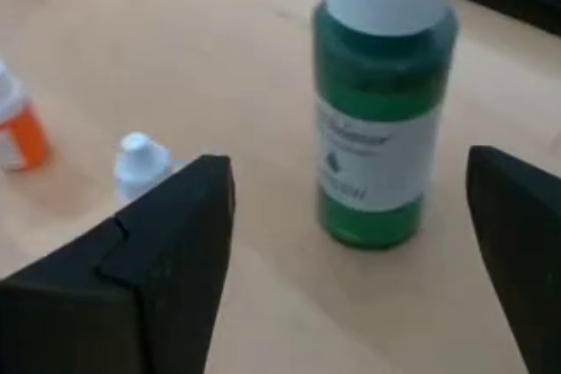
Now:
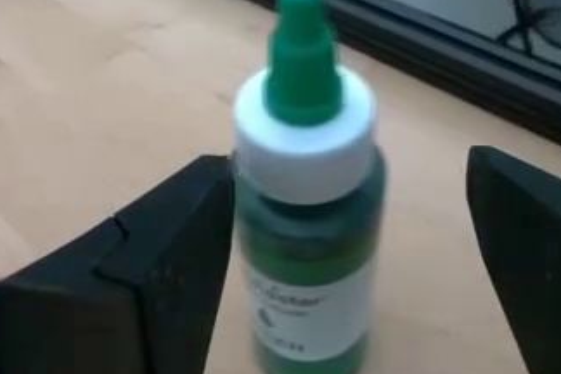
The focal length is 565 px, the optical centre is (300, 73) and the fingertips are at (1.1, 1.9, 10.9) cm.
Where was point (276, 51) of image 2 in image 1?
out of view
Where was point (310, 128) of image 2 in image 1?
out of view
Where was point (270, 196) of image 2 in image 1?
[351, 27]
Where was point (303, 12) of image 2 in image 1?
out of view
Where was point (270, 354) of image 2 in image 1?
[334, 206]
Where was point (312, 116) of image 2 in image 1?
out of view
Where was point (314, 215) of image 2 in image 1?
[388, 50]
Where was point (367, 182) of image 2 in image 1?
[440, 27]
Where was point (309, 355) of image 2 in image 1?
[368, 205]
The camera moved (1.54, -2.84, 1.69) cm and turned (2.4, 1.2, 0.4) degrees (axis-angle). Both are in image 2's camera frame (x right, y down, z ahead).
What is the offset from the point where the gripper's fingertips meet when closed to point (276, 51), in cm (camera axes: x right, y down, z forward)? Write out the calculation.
In image 1: out of view, so can't triangulate
Depth: about 9.9 cm
Right of the camera = (x - centre x) * depth / focal length = (276 - 300) * 9.9 / 565 = -0.4 cm
Down from the camera = (y - centre y) * depth / focal length = (51 - 73) * 9.9 / 565 = -0.4 cm
From the fingertips = (right, down, depth) - fingertips = (-0.4, -0.4, 9.9) - (1.1, 1.9, 10.9) = (-1.5, -2.3, -1.0) cm
Between the fingers? no
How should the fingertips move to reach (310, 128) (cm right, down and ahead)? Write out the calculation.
In image 1: out of view, so can't triangulate
Depth: about 10.3 cm
Right of the camera = (x - centre x) * depth / focal length = (310 - 300) * 10.3 / 565 = 0.2 cm
Down from the camera = (y - centre y) * depth / focal length = (128 - 73) * 10.3 / 565 = 1.0 cm
From the fingertips = (right, down, depth) - fingertips = (0.2, 1.0, 10.3) - (1.1, 1.9, 10.9) = (-0.9, -0.9, -0.6) cm
Between the fingers? yes
